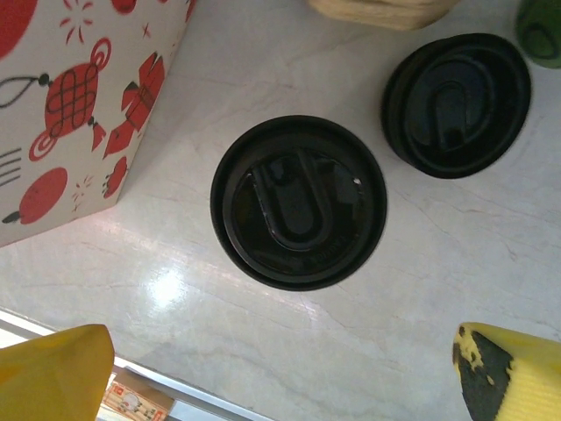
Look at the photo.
<question>Distance from camera to the takeout coffee seen at (298, 202): does it exceed 110 millimetres? Write 1 for yes and 0 for no.</question>
<answer>1</answer>
<question>How far is pixel (375, 381) from me, looking through this camera? A rough figure will do.</question>
<answer>Approximately 308 millimetres</answer>
<question>Range to pixel (495, 53)? A rough figure will do.</question>
<answer>Approximately 209 millimetres</answer>
<question>How far is the loose lid seen at (456, 103) from me, looking through this camera? A rough figure will do.</question>
<answer>Approximately 236 millimetres</answer>
